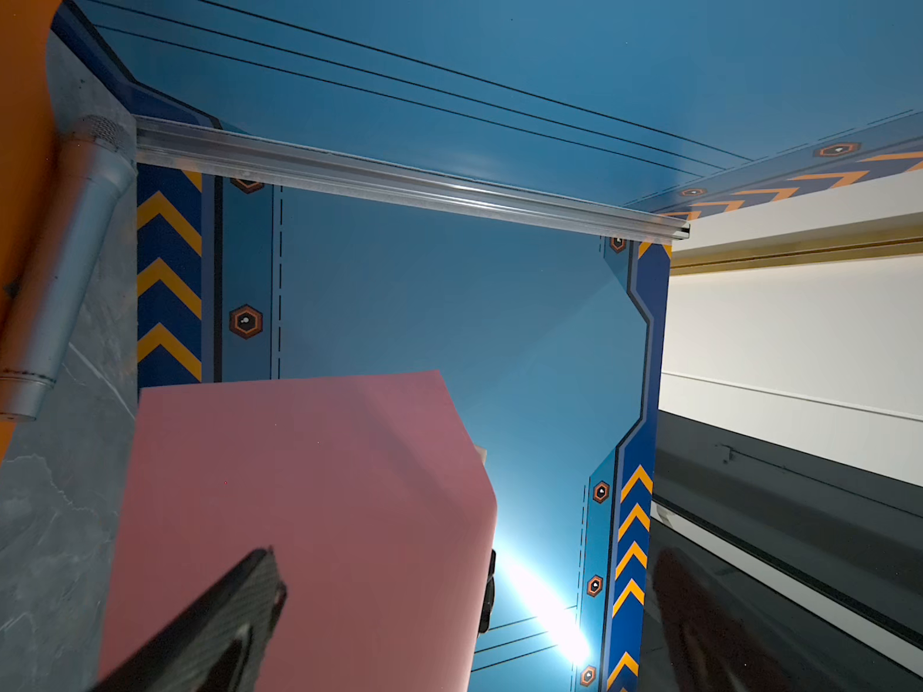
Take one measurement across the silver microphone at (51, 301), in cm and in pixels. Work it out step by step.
Physical size ≈ 23.0 cm
Edge pixels: (12, 420), (111, 120)
Size in the image = √((111 − 12)² + (420 − 120)²) = 316 px
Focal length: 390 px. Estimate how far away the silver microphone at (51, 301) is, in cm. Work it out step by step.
Distance = focal length × physical size / size in the image = 390 × 23.0 / 316 = 28.4 cm
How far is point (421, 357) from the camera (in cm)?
67.7
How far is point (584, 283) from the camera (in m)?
0.792
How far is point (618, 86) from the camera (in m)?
0.382
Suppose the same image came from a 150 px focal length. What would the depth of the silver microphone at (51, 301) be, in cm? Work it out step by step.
Distance = focal length × physical size / size in the image = 150 × 23.0 / 316 = 10.9 cm
